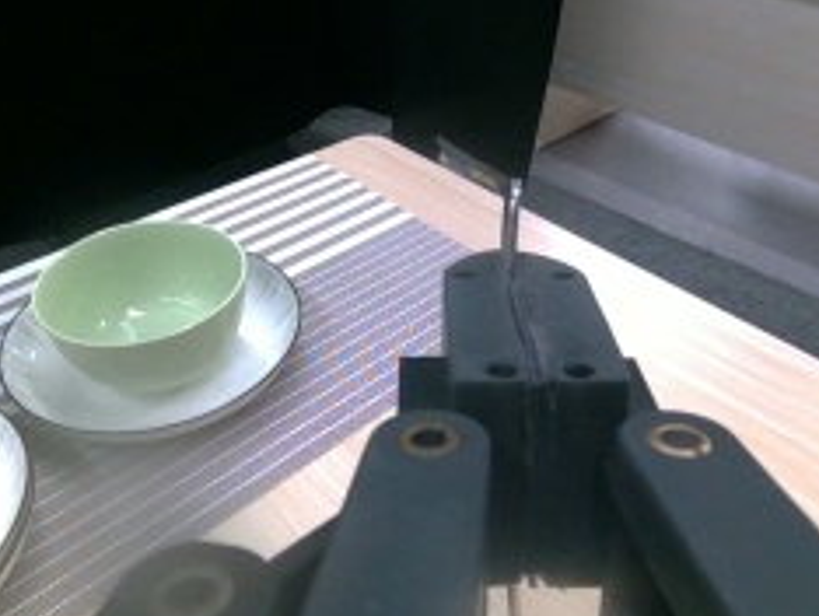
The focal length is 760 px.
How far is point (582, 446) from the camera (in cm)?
8.1
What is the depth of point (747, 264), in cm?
176.4
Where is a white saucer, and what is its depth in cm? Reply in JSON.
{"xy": [103, 414], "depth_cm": 44.8}
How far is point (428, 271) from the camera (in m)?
0.585
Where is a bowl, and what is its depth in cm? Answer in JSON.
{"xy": [138, 292], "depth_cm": 50.1}
